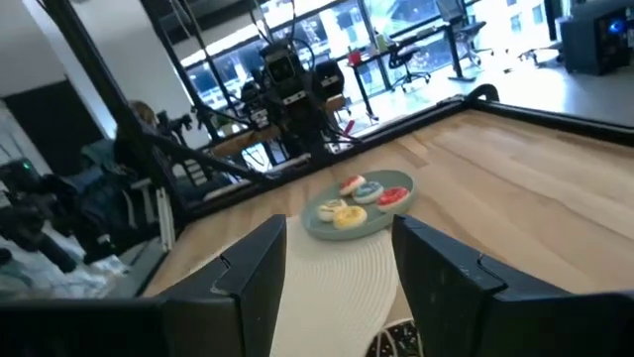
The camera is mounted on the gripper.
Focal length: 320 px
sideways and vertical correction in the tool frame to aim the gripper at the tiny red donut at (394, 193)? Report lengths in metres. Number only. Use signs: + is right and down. [0.102, 0.127]
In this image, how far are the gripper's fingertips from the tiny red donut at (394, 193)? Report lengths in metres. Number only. 0.367
